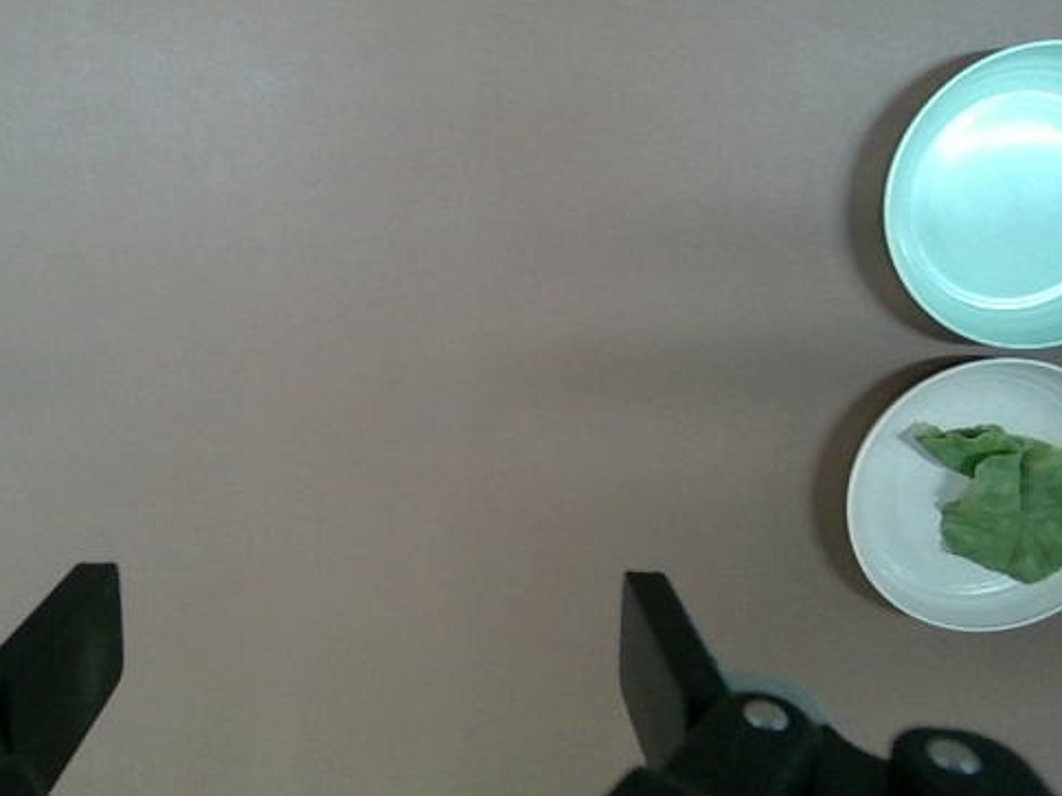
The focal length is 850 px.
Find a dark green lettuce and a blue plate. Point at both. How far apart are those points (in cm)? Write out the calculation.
Dark green lettuce: pixel (1030, 507), depth ≈ 58.9 cm
Blue plate: pixel (1001, 205), depth ≈ 56.4 cm
Offset across the image ≈ 21.2 cm
Depth offset = 58.9 − 56.4 = 2.5 cm
Total distance = √(offset across the image² + depth offset²) = √(21.2² + 2.5²) = 21.3 cm
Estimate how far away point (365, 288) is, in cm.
58.7
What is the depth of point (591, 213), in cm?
57.6
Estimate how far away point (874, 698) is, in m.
0.628
